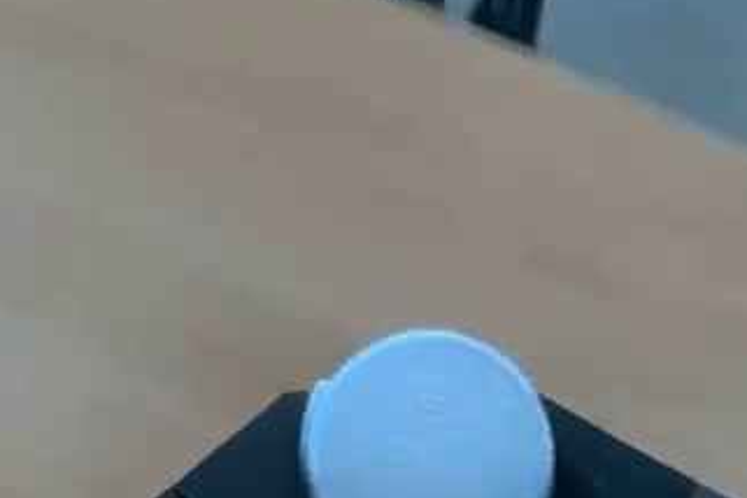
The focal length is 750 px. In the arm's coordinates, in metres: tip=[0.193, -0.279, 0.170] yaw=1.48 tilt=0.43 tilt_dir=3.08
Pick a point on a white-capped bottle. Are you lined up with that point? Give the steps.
White-capped bottle: at (427, 454)
Going straight down, the gripper lands at: (419, 420)
Offset right in the picture ≈ -0.002 m
Offset up in the picture ≈ -0.001 m
Picture right, in the arm's axes = (cos(yaw), sin(yaw)) = (cos(1.48), sin(1.48)) = (0.091, 0.996)
Picture up, in the arm's axes = (-sin(yaw), cos(yaw)) = (-0.996, 0.091)
Move = offset right × picture right + offset up × picture up = -0.002 × (0.091, 0.996) + (-0.001) × (-0.996, 0.091) = (0.001, -0.002) m
Target = tip + move = (0.193, -0.279) + (0.001, -0.002) = (0.194, -0.281) m
Length of the move = √(0.001² + (-0.002)²) = 0.002 m
Lined up (within 0.02 m)? 0.002 < 0.02, so yes
